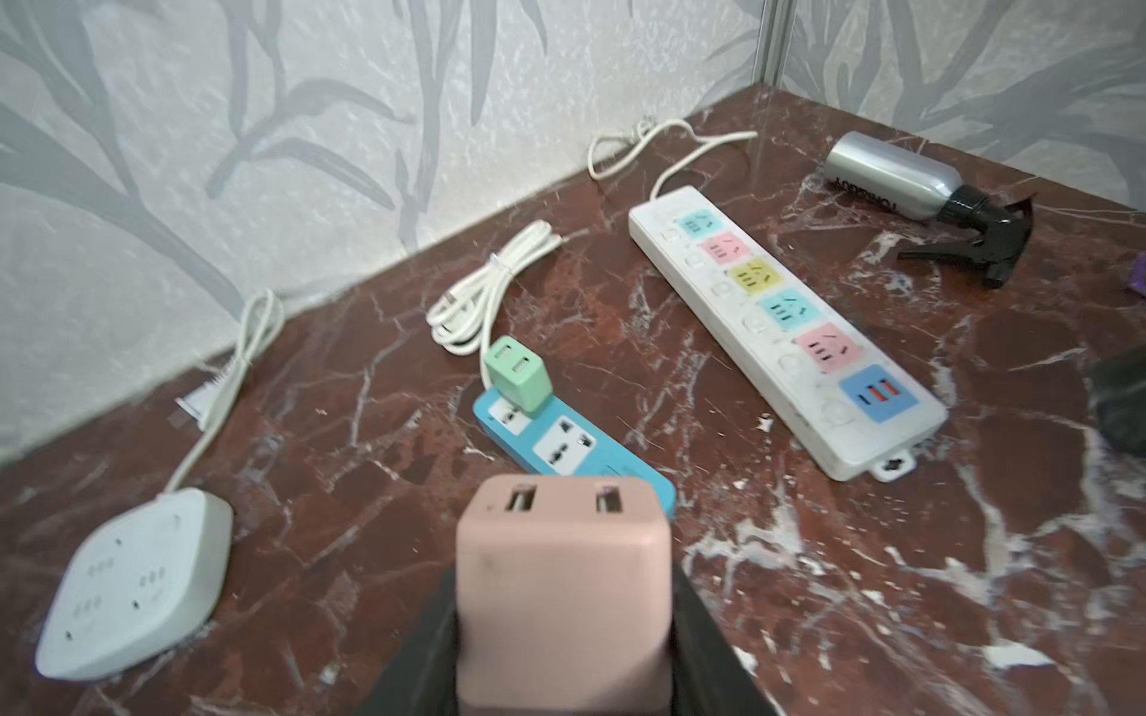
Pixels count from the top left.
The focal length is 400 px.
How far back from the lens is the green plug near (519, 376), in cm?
approximately 26.7 centimeters
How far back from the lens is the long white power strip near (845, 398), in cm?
approximately 27.1 centimeters
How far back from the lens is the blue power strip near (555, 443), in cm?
approximately 28.6 centimeters
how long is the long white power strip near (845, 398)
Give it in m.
approximately 0.307 meters
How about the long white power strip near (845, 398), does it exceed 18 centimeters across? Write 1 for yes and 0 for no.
0
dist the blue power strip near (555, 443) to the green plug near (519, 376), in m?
approximately 0.054 meters
